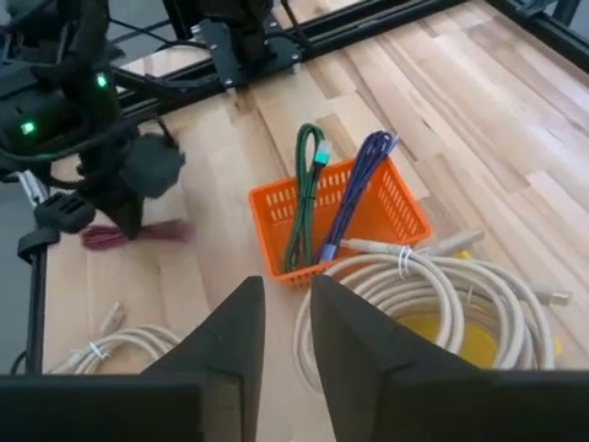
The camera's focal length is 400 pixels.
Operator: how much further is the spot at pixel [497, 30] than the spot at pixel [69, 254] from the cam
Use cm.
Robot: 12.0 cm
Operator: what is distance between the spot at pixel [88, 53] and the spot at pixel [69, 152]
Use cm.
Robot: 8.5 cm
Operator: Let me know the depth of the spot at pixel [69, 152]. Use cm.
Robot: 32.7 cm
